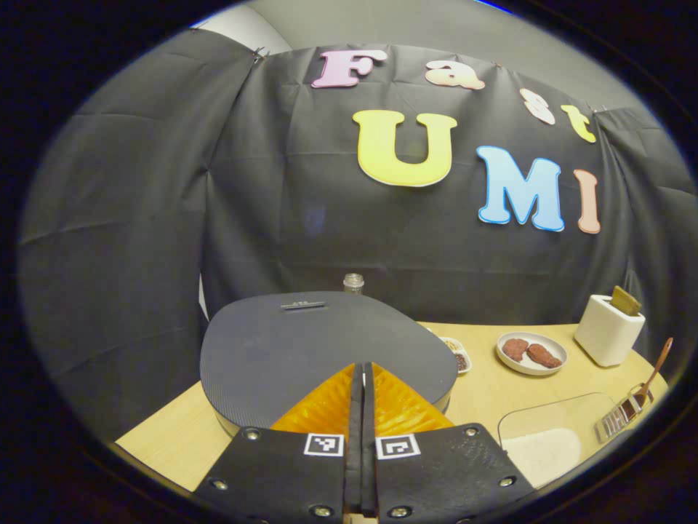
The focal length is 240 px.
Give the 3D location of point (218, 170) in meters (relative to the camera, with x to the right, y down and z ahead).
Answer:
(-0.491, -0.384, 0.705)

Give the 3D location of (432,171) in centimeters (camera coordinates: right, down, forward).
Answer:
(25.5, -32.1, 63.8)

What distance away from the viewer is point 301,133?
0.671 m

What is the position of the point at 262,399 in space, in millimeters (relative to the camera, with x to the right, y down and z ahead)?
(-61, 106, 125)

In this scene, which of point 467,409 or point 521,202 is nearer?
point 467,409

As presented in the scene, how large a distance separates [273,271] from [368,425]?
73.6 cm

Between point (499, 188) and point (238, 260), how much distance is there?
37.01 inches

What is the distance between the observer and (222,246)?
743mm

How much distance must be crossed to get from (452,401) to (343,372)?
1.035ft

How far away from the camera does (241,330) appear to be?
20.2 cm

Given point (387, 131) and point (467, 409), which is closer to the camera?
point (467, 409)

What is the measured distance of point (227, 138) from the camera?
684mm

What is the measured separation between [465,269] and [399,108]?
671mm

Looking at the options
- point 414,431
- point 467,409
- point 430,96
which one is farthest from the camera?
point 430,96

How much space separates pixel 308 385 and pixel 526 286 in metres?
0.844

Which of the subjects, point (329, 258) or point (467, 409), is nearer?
point (467, 409)

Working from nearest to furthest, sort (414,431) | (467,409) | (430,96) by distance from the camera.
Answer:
(414,431) < (467,409) < (430,96)

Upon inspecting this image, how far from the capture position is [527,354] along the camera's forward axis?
0.410 meters

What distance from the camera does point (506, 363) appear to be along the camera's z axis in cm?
38.9

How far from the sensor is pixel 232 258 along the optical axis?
75.1 centimetres

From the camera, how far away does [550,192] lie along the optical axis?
0.586 meters

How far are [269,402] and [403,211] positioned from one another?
0.665m

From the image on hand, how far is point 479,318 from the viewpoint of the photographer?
703 millimetres
